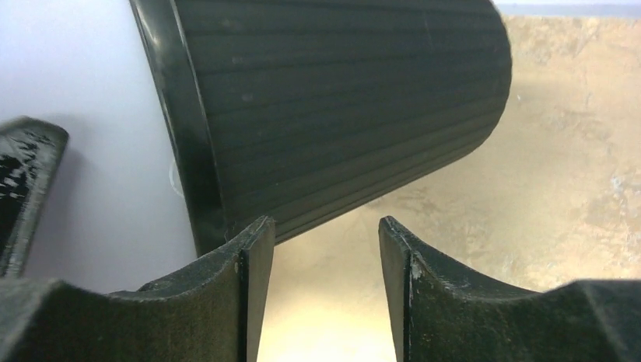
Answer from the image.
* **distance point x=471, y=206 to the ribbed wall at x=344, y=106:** 0.362 m
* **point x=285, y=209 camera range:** 0.185 m
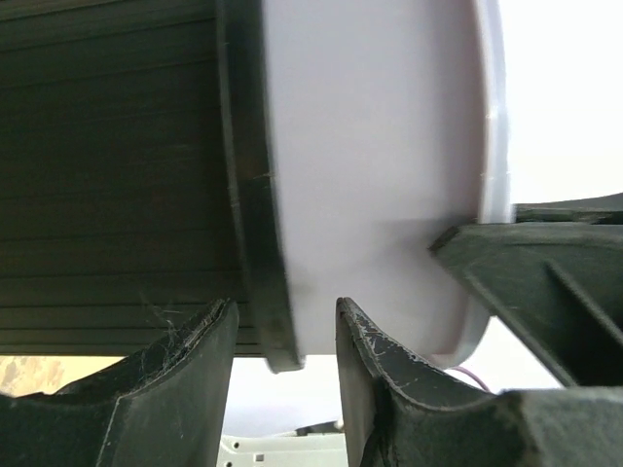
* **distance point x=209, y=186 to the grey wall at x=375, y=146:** 0.059 m
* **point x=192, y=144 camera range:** 0.147 m
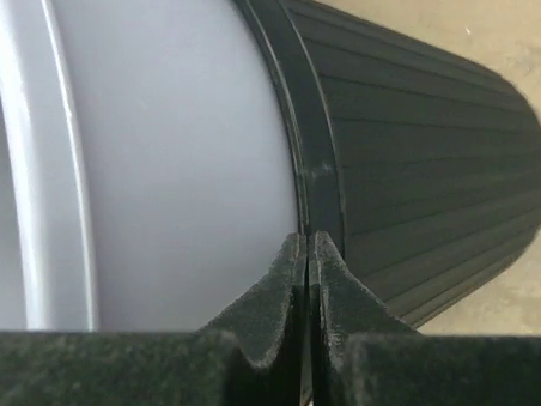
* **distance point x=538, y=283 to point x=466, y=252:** 0.281 m
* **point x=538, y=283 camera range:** 0.461 m
